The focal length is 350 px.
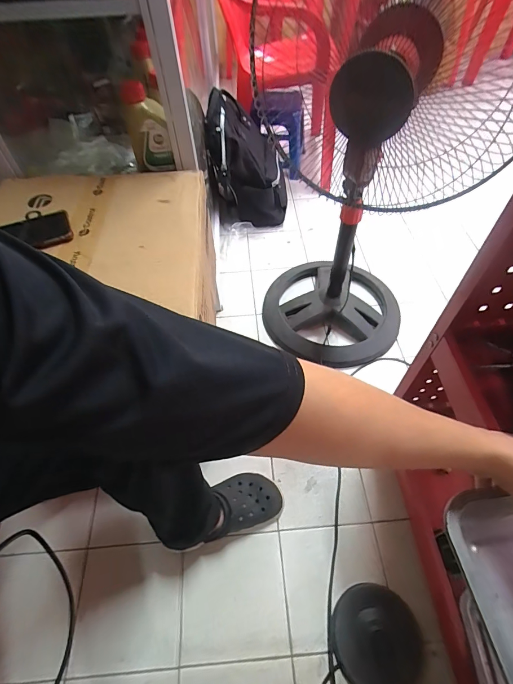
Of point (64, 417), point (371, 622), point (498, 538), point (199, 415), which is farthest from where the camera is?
point (371, 622)

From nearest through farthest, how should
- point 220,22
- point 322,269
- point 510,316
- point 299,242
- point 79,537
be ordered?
point 510,316 → point 79,537 → point 322,269 → point 299,242 → point 220,22

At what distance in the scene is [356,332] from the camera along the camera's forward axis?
3.324 ft

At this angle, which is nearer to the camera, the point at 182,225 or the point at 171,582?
the point at 182,225

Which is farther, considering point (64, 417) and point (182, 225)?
point (182, 225)

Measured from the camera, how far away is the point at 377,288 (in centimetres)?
110.5

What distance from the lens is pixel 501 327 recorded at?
0.56 meters

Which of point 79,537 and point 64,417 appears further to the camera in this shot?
point 79,537

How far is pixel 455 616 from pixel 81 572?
0.71 m

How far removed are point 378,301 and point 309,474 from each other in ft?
1.87

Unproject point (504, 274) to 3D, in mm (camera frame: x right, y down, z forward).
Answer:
(333, -90, 475)

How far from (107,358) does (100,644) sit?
0.77 meters

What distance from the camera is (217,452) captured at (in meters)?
0.23

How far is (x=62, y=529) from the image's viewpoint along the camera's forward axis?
768mm

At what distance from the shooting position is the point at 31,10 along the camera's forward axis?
476 mm

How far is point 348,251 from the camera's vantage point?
3.078 feet

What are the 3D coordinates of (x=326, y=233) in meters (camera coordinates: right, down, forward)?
(0.273, -0.422, 1.379)

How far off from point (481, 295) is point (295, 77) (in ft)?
3.92

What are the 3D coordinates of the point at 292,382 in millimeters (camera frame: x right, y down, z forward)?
(23, 25, 223)

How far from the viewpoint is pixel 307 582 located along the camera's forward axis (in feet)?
2.31

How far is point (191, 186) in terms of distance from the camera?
0.68 m

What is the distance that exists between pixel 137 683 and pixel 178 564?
0.18m

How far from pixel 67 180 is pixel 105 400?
683 millimetres
